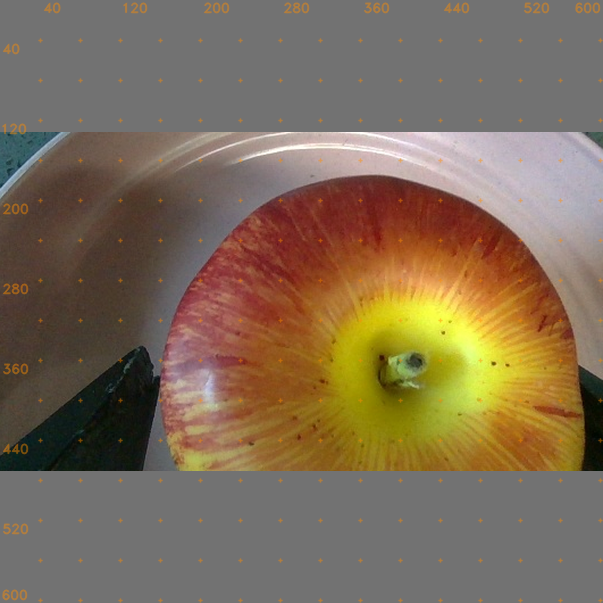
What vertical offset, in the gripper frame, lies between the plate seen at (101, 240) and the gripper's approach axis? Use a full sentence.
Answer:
Aligning the fingers with the plate seen at (101, 240), as seen in the wrist camera, takes a vertical move of 0.5 inches up.
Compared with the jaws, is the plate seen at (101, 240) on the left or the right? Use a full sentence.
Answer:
Relative to the end effector, the plate seen at (101, 240) falls on the left.
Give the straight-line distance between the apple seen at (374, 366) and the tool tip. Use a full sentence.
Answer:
The distance from the fingertips to the apple seen at (374, 366) is 1.4 inches.
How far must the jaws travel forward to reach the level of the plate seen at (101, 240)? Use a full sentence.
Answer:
Moving straight along its axis, the tool tip reaches the level of the plate seen at (101, 240) after 1.2 inches.
